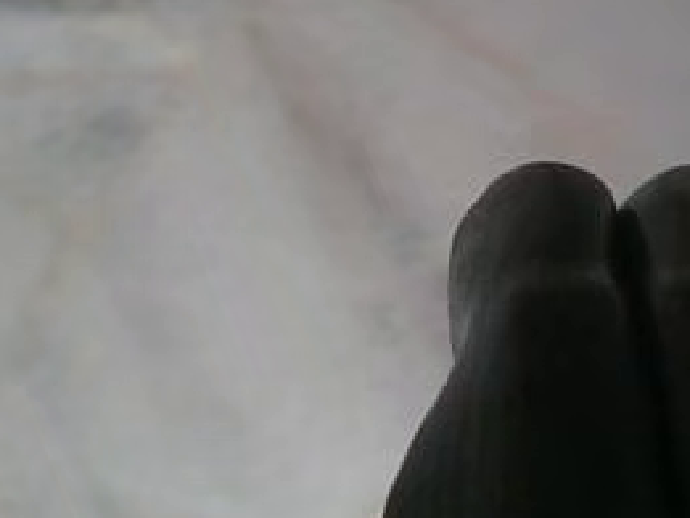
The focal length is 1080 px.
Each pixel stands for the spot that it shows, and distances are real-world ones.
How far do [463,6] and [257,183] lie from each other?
0.163 meters

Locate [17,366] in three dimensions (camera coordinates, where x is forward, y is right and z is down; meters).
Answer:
(0.728, -0.201, 0.065)

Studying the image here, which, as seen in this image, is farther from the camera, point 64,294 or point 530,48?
point 64,294

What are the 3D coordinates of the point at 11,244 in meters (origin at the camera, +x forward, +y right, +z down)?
(0.723, -0.205, -0.011)

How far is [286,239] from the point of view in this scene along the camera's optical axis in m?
0.661

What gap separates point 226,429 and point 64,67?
0.803ft

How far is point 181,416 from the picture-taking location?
0.693 m

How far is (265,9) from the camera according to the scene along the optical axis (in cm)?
65.3

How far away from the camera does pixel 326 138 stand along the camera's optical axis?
647 millimetres

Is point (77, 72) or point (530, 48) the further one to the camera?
point (77, 72)

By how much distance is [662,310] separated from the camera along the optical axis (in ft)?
0.226

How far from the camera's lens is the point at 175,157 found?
0.680 metres

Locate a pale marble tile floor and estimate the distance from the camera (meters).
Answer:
(83, 67), 0.697 meters

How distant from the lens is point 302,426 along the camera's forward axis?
0.667 m

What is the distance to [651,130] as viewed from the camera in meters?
0.583

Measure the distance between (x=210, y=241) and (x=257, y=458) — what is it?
0.438 ft

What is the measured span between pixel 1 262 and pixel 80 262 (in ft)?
0.181
